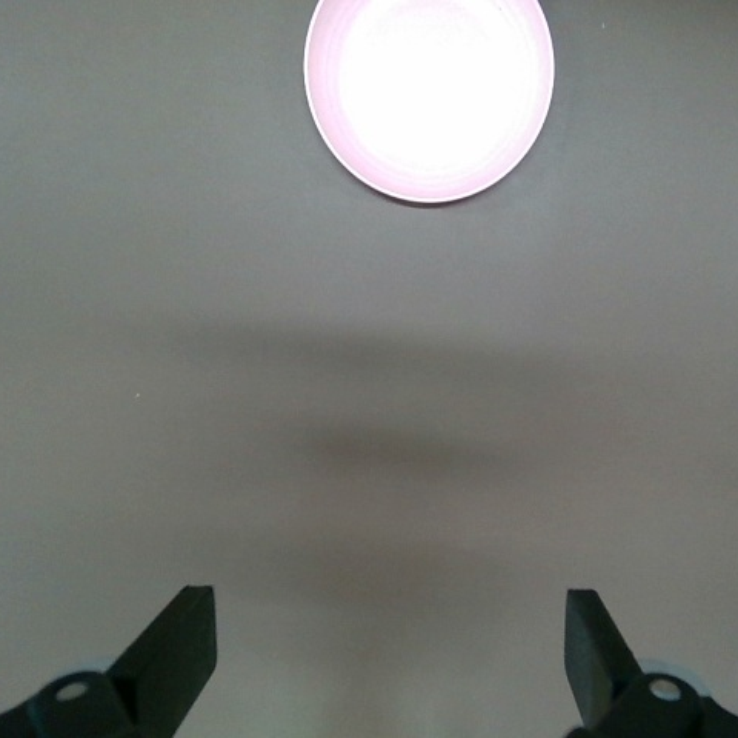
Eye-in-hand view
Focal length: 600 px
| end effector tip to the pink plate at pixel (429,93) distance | 438 mm. |
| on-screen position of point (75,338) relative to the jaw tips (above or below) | Above. |
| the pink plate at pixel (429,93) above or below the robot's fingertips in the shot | Above. |
